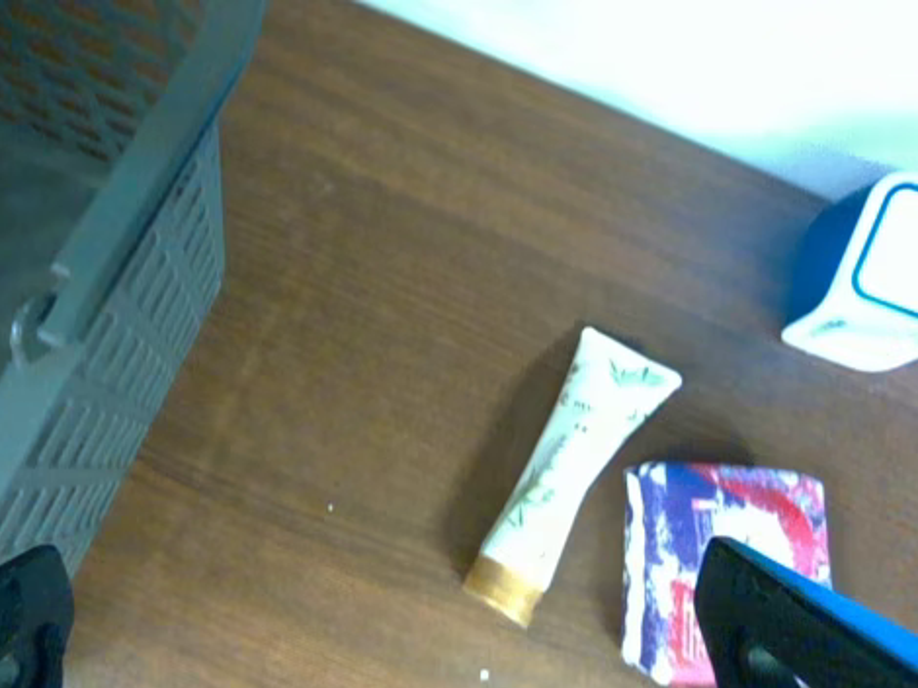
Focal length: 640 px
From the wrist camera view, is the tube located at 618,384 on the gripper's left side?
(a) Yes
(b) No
b
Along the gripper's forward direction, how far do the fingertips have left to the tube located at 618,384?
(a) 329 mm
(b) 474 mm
a
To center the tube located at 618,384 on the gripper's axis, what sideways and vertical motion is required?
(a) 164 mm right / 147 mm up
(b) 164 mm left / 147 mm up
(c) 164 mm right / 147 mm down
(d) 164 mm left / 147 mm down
c
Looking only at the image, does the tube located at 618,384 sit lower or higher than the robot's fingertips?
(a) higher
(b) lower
a
